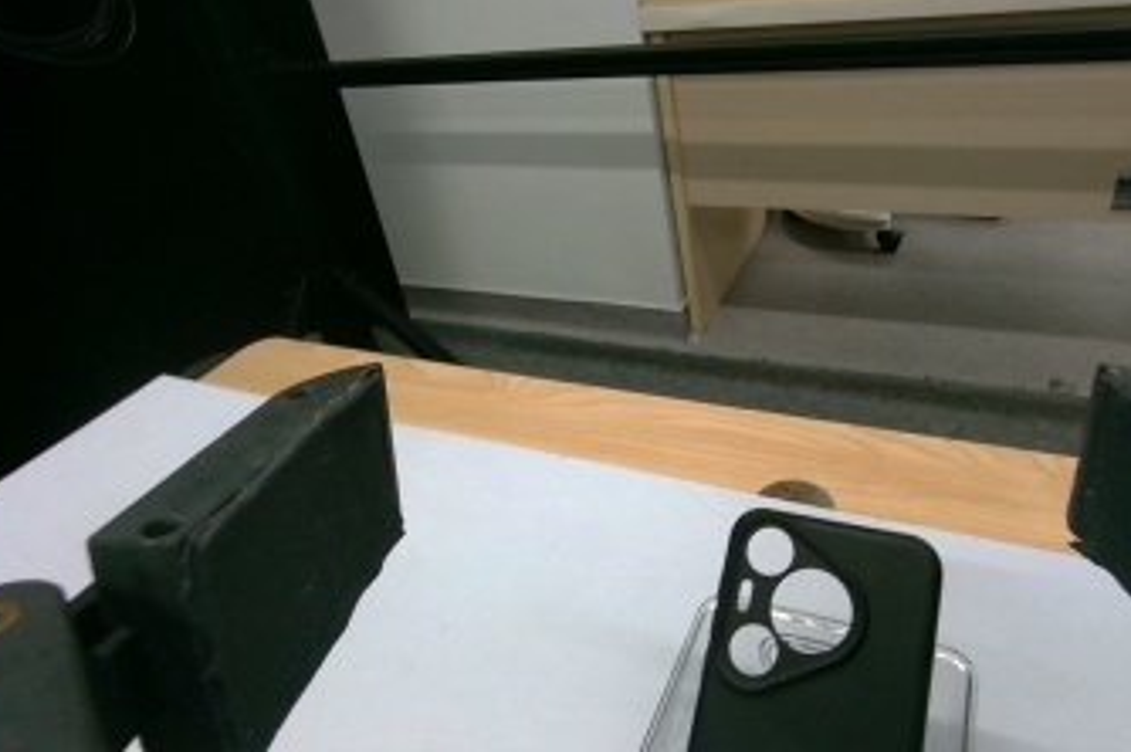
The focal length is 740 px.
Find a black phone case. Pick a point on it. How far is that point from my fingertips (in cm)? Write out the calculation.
Where the fingertips would meet: at (723, 387), depth ≈ 11.2 cm
Black phone case: at (834, 699), depth ≈ 24.6 cm
Ahead = object depth - fingertip depth = 24.6 - 11.2 = 13.4 cm
Right of the fingertips ≈ 4.8 cm
Down from the fingertips ≈ 11.3 cm
Distance = sqrt(ahead^2 + right^2 + down^2) = sqrt(13.4^2 + 4.8^2 + 11.3^2) = 18.2 cm
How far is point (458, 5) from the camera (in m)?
1.447
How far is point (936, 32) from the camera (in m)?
0.903
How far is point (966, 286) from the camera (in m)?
1.771
